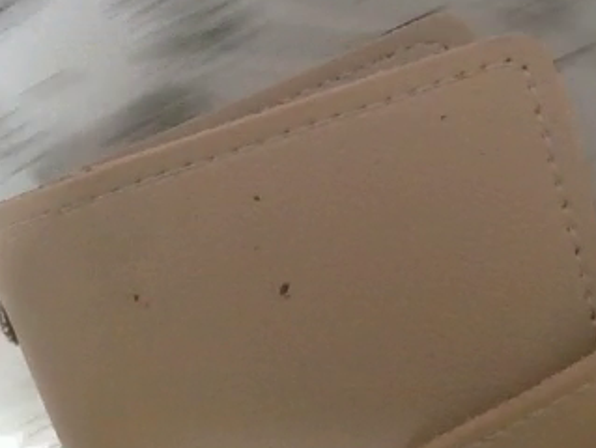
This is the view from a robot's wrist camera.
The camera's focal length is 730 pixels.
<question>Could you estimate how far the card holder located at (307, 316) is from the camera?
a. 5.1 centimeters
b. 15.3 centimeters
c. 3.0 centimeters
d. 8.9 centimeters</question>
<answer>d. 8.9 centimeters</answer>
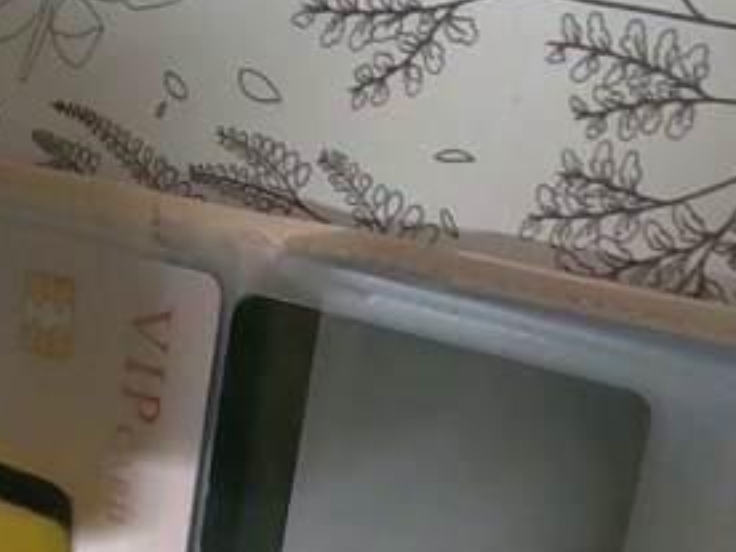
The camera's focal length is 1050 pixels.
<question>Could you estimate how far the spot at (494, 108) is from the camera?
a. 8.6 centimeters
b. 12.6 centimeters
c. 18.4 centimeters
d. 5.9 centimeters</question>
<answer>b. 12.6 centimeters</answer>
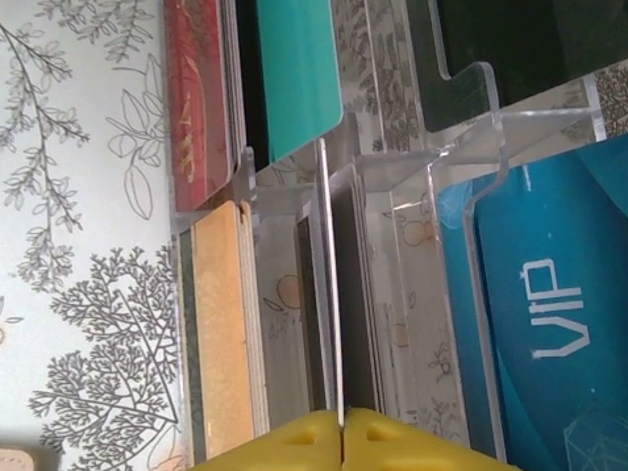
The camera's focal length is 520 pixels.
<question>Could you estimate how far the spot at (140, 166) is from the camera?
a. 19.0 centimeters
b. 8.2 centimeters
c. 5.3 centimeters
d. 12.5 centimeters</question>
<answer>a. 19.0 centimeters</answer>
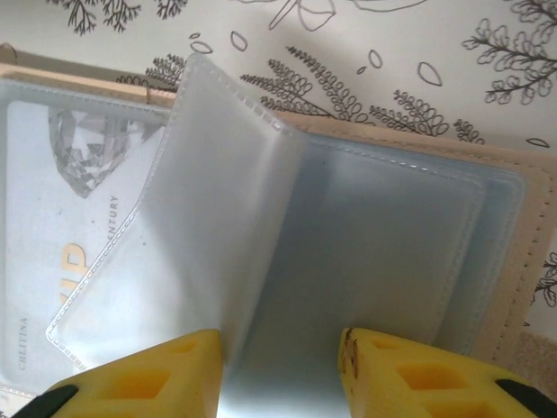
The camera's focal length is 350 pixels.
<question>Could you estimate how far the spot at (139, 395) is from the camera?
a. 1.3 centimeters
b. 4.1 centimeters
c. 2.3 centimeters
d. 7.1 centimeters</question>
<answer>d. 7.1 centimeters</answer>
